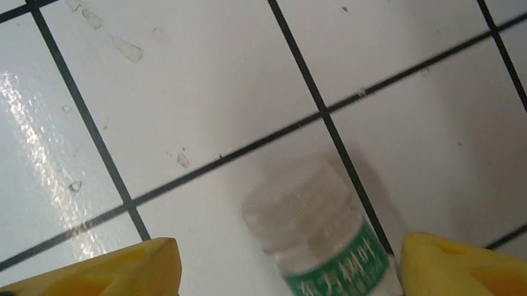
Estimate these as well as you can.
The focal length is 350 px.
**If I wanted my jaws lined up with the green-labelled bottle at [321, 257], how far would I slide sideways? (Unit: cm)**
1.2 centimetres right

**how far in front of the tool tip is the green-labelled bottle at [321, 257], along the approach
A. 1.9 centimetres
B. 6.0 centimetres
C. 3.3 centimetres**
A

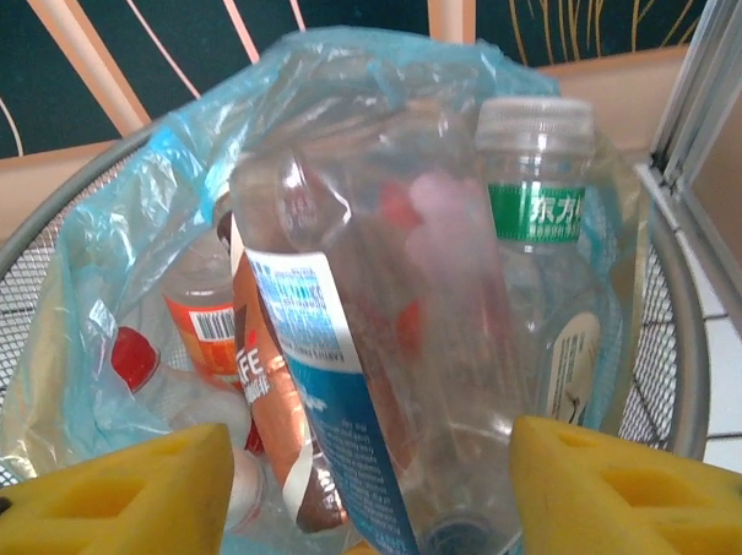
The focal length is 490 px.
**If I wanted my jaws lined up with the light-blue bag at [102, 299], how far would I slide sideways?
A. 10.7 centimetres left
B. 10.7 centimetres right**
A

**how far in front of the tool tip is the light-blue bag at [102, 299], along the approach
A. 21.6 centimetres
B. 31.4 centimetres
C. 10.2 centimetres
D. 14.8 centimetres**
C

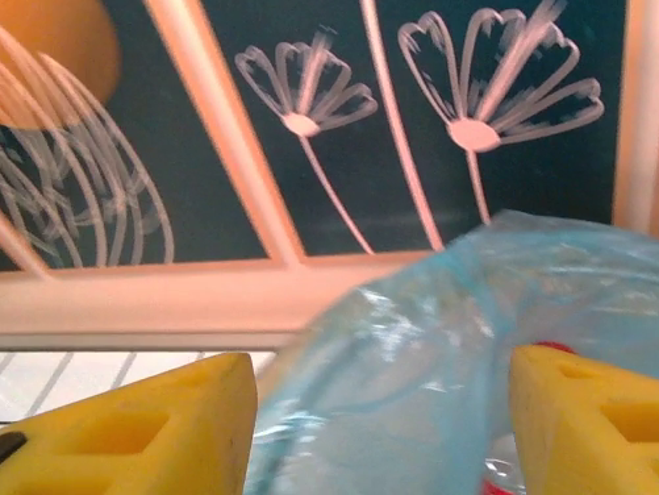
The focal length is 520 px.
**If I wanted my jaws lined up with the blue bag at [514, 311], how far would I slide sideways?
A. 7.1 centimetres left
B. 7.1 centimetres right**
B

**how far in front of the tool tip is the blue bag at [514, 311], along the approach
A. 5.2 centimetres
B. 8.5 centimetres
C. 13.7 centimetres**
C

